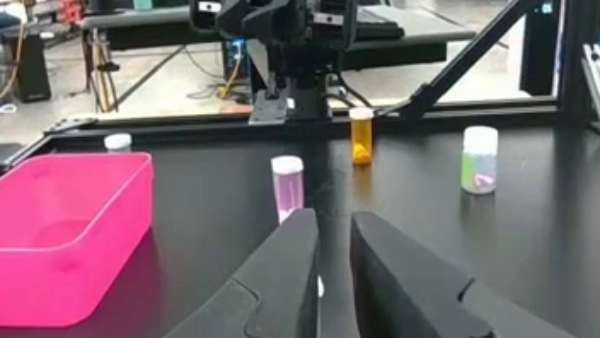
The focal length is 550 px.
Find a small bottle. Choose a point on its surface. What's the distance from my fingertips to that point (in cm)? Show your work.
Where the fingertips would meet: pixel (335, 233), depth ≈ 11.0 cm
Small bottle: pixel (481, 137), depth ≈ 53.8 cm
Forward = object depth - fingertip depth = 53.8 - 11.0 = 42.8 cm
Right of the fingertips ≈ 18.2 cm
Down from the fingertips ≈ -1.8 cm
Total distance = sqrt(forward^2 + right^2 + down^2) = sqrt(42.8^2 + 18.2^2 + (-1.8)^2) = 46.5 cm
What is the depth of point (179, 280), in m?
0.43
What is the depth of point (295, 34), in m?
0.54
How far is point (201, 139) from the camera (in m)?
0.70
